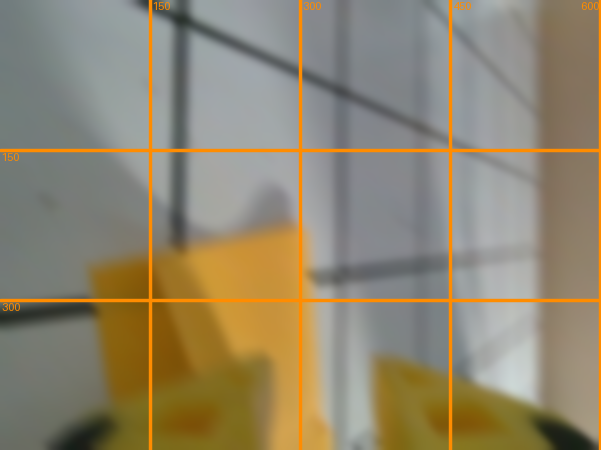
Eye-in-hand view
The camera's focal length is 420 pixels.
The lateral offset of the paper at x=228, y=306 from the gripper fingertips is 1.4 inches to the left.
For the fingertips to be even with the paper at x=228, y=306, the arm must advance 2.5 inches.
